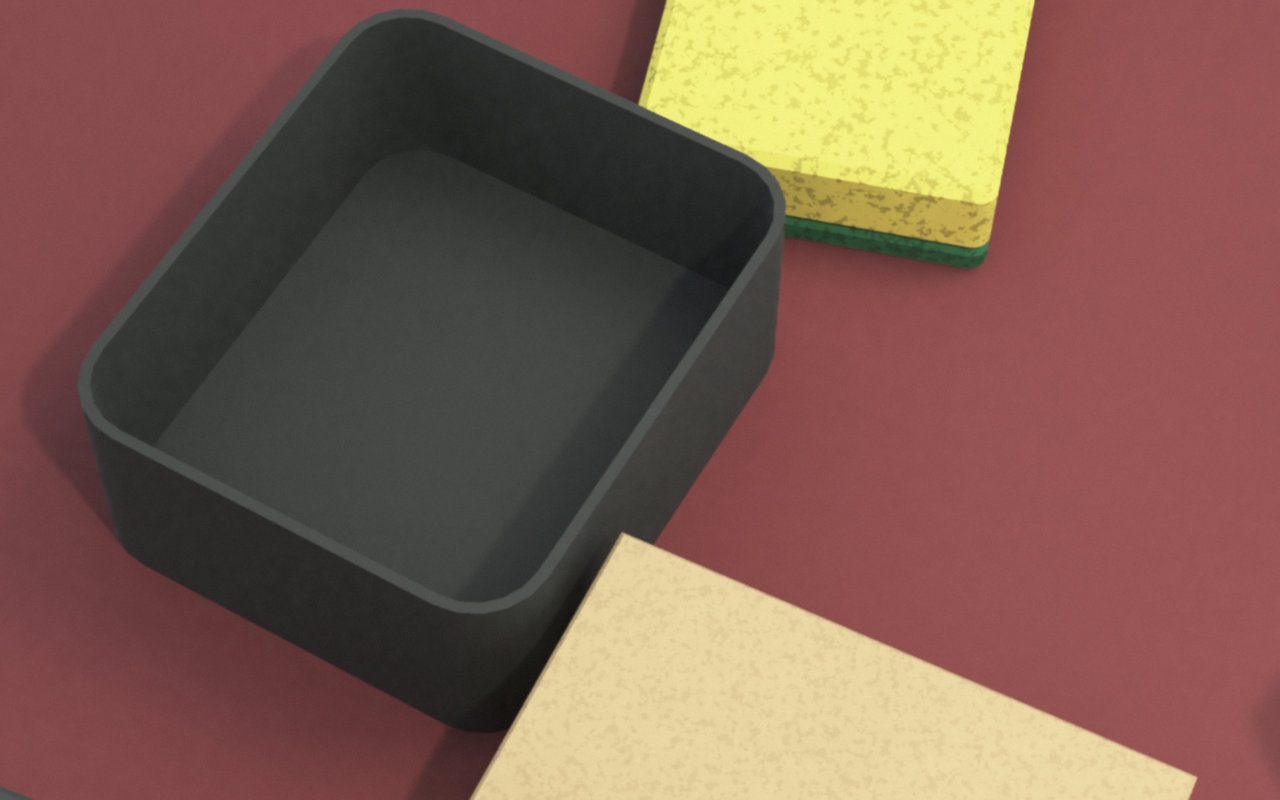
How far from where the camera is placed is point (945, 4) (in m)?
0.598

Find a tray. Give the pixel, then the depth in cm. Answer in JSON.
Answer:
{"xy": [436, 360], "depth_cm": 57.8}

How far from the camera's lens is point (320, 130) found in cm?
57.2

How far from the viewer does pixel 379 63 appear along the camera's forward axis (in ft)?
1.900

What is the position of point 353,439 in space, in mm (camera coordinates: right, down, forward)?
(-53, 7, 568)

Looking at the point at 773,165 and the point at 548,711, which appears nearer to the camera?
the point at 548,711

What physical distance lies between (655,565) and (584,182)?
10.1 cm

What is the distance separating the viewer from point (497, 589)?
0.551 m

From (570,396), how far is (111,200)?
4.01 inches

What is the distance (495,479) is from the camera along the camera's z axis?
56.4cm

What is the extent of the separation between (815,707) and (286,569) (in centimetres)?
9.5

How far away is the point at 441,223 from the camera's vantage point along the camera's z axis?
23.41 inches

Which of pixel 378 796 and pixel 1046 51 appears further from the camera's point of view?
pixel 1046 51

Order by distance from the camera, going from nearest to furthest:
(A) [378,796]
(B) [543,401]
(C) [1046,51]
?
(A) [378,796] < (B) [543,401] < (C) [1046,51]

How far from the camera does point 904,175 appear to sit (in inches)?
22.67

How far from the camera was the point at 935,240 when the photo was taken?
58.7 centimetres

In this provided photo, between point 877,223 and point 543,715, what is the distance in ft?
0.451

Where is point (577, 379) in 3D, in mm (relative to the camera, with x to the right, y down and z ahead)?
(-12, -4, 576)
